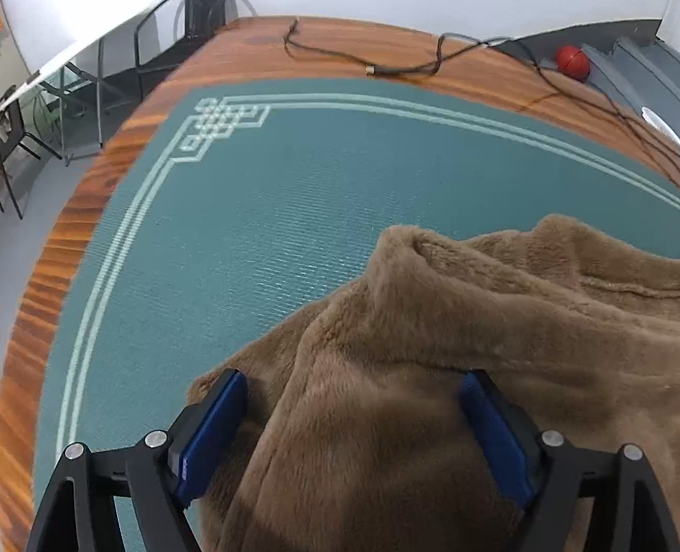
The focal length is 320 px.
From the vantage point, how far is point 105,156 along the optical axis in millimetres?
223

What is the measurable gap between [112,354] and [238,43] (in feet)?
1.288

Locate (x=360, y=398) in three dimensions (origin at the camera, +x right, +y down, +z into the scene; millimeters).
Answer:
(6, 39, 96)

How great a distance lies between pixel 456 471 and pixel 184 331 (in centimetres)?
13.6

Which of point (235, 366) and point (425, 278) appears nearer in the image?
point (425, 278)

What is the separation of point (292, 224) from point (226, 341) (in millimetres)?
71

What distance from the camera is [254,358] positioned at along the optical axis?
0.126 meters

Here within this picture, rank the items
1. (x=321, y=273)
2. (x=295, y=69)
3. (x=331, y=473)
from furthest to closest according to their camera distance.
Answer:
1. (x=295, y=69)
2. (x=321, y=273)
3. (x=331, y=473)

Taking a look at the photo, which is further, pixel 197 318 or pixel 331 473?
pixel 197 318

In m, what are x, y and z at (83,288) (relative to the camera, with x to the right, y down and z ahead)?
(-0.167, 0.006, 0.157)

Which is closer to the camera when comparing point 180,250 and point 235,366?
point 235,366

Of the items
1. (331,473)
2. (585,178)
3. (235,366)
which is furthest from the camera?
(585,178)

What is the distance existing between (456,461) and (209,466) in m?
0.079

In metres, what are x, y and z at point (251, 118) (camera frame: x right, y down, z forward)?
(-0.070, -0.124, 0.220)

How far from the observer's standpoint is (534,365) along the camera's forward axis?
100 mm

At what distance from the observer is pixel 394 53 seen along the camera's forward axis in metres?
0.286

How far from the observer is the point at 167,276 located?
159 millimetres

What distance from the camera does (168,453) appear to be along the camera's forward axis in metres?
0.064

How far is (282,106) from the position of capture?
227 millimetres

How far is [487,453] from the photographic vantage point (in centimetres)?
7.9

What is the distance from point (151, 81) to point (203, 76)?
1824 millimetres

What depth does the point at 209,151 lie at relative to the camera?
0.205 metres

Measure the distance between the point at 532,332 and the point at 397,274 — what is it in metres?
0.055
